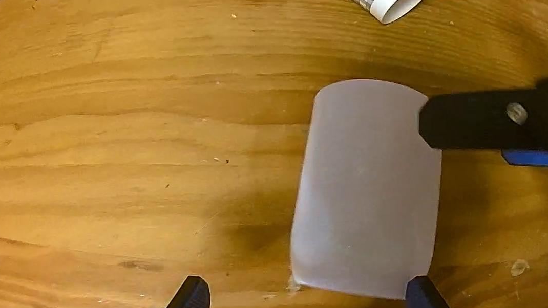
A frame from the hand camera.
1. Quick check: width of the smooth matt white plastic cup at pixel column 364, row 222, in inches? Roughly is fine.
Maybe 2 inches.
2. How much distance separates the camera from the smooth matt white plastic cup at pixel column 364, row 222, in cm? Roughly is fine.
The smooth matt white plastic cup at pixel column 364, row 222 sits about 12 centimetres away.
